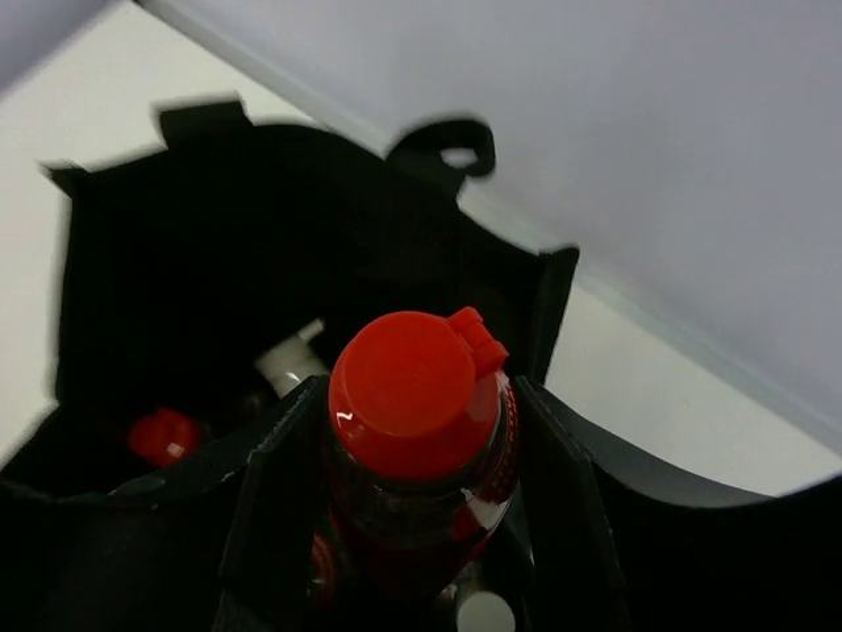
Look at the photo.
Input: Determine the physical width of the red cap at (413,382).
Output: 3.6 cm.
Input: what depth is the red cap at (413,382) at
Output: 10.5 cm.
